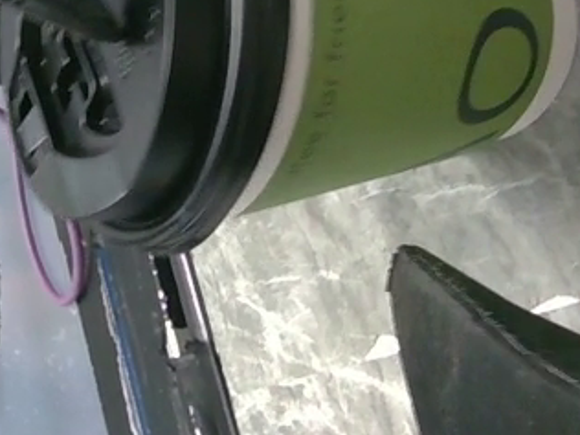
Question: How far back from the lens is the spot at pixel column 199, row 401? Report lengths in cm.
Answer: 37.1

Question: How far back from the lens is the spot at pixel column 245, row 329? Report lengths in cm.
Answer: 32.7

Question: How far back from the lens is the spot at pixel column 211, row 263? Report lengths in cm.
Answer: 34.3

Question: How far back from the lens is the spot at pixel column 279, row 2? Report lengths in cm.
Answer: 11.1

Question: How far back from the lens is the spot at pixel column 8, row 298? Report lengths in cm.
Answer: 62.7

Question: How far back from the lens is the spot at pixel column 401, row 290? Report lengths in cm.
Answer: 14.5

